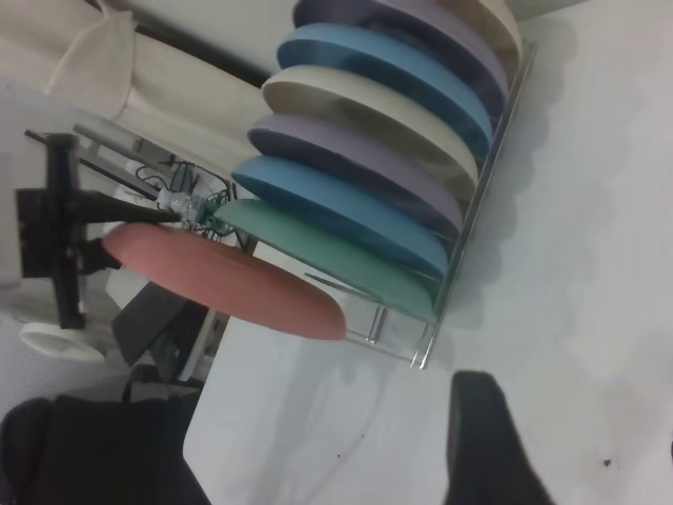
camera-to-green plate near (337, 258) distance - 38.9 centimeters.
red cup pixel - Red cup not found.
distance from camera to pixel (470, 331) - 49.1 centimeters.
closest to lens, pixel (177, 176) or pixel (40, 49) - Pixel (40, 49).
